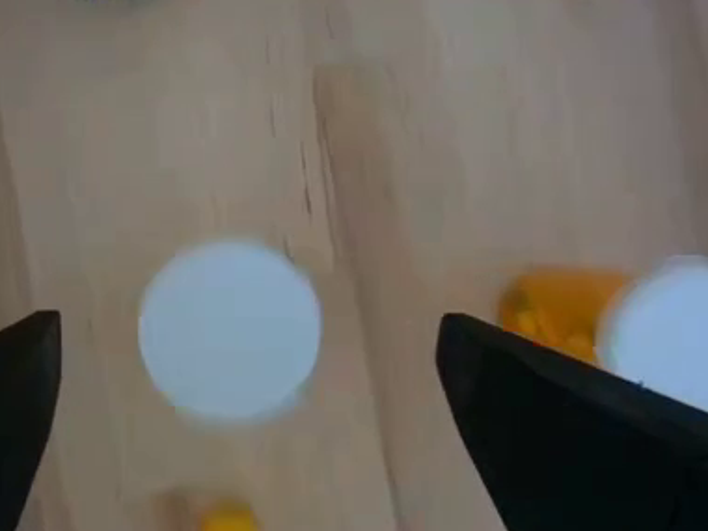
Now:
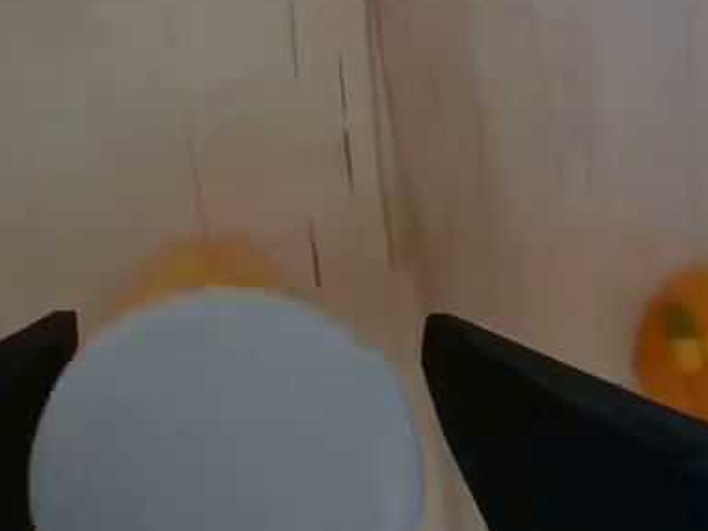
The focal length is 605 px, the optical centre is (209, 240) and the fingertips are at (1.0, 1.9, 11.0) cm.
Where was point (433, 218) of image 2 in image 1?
[361, 236]
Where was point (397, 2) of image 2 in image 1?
[336, 114]
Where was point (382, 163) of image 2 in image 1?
[329, 206]
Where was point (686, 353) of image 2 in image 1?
[525, 321]
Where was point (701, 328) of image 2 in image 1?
[533, 306]
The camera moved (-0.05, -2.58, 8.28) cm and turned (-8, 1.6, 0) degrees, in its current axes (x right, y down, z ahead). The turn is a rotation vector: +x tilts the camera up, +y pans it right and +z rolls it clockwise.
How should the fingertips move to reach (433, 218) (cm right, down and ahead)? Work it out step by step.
In image 1: (361, 236)
Lens distortion: small
Corrected for the turn = (361, 236) rotated by (8, -1.6, 0) degrees = (345, 151)
Shift in x = 345 - 433 = -88 px
Pixels from centre = 345 - 209 = 136 px
Depth = (focal length * move right - pixels from centre * move ahead) / shift = (605 * (-0.05) - 136 * 8.28) / (-88) = (-30.25 - 1126.08) / (-88) = -1156.33 / (-88) = 13.1 cm
Right of the camera = (x - centre x) * depth / focal length = (433 - 209) * 13.1 / 605 = 4.9 cm
Down from the camera = (y - centre y) * depth / focal length = (218 - 240) * 13.1 / 605 = -0.5 cm
From the fingertips = (right, down, depth) - fingertips = (4.9, -0.5, 13.1) - (1.0, 1.9, 11.0) = (3.9, -2.4, 2.1) cm
Between the fingers? no
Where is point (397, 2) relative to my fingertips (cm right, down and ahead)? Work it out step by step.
In image 1: (336, 114)
Lens distortion: small
Corrected for the turn = (336, 114) rotated by (8, -1.6, 0) degrees = (323, 24)
Shift in x = 323 - 397 = -74 px
Pixels from centre = 323 - 209 = 114 px
Depth = (focal length * move right - pixels from centre * move ahead) / shift = (605 * (-0.05) - 114 * 8.28) / (-74) = (-30.25 - 943.92) / (-74) = -974.17 / (-74) = 13.2 cm
Right of the camera = (x - centre x) * depth / focal length = (397 - 209) * 13.2 / 605 = 4.1 cm
Down from the camera = (y - centre y) * depth / focal length = (2 - 240) * 13.2 / 605 = -5.2 cm
From the fingertips = (right, down, depth) - fingertips = (4.1, -5.2, 13.2) - (1.0, 1.9, 11.0) = (3.1, -7.1, 2.2) cm
Between the fingers? no
